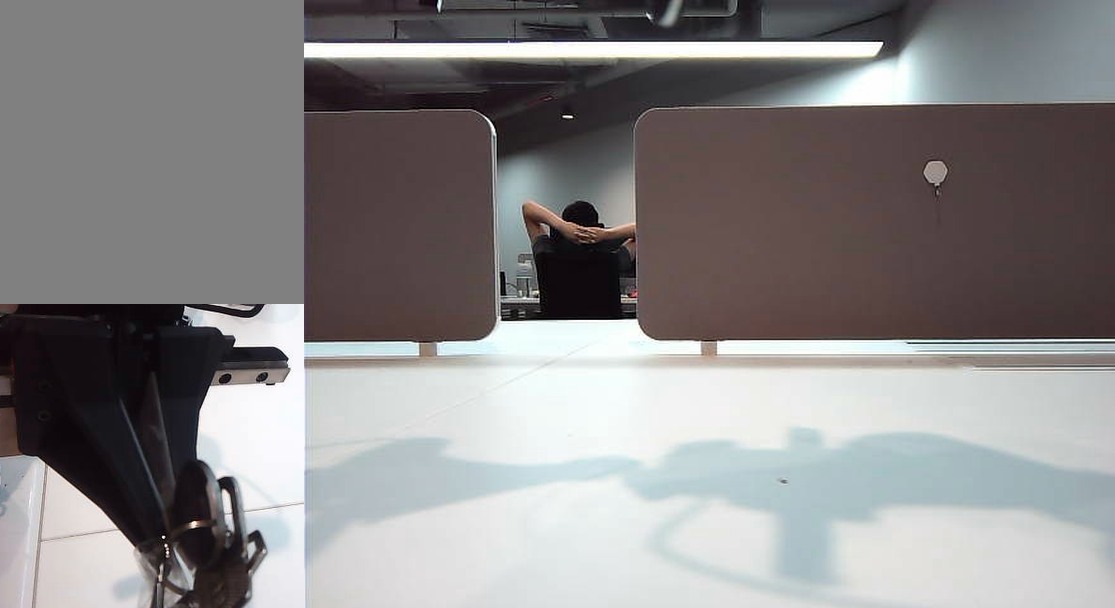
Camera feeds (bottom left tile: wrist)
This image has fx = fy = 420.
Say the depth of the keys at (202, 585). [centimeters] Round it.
~11 centimeters

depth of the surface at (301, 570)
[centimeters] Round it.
~41 centimeters

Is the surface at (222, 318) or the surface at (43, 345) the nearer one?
the surface at (43, 345)

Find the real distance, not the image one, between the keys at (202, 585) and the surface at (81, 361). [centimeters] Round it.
~8 centimeters

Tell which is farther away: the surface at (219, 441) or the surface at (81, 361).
the surface at (219, 441)

